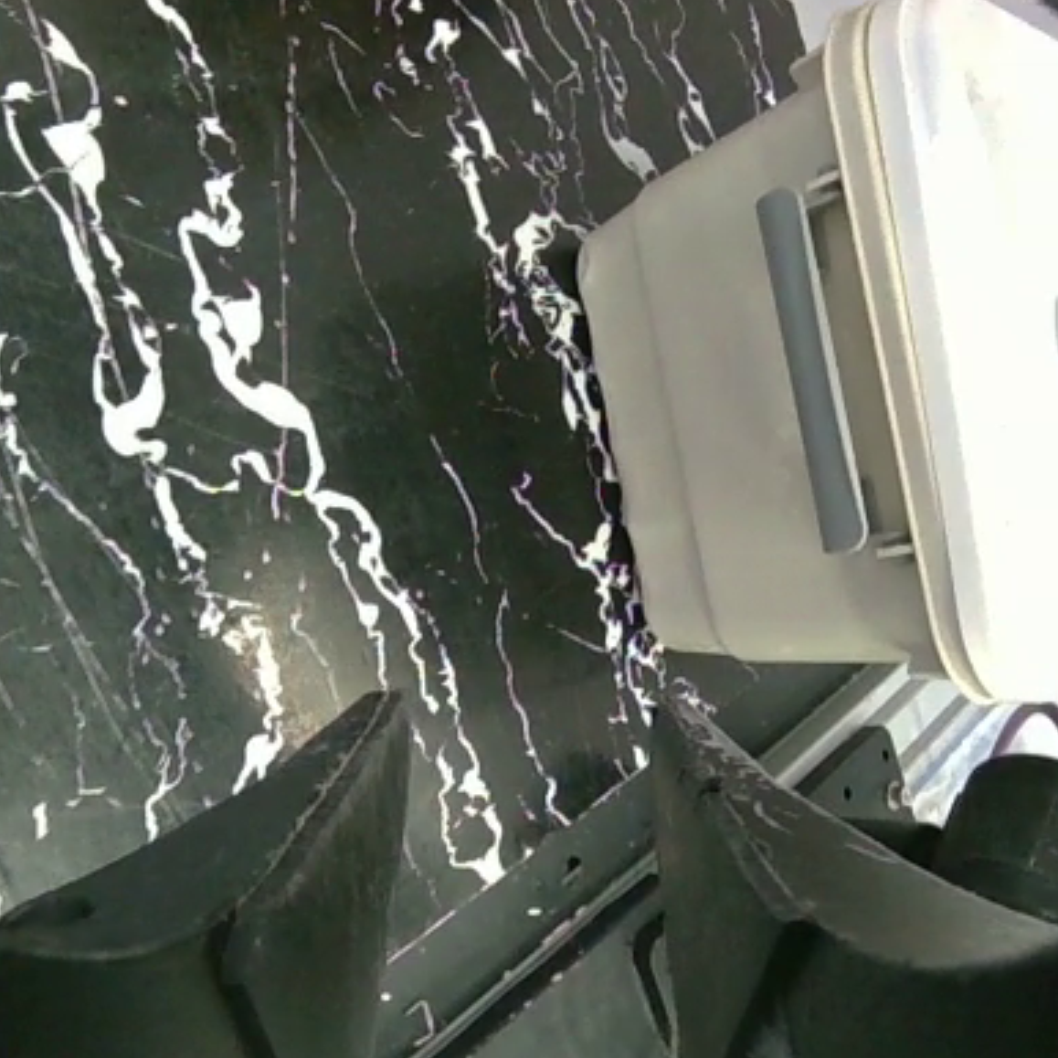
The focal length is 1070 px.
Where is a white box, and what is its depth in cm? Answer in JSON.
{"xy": [944, 385], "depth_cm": 29.7}
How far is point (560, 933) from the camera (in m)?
0.390
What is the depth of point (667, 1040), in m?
0.407
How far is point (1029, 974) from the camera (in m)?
0.042
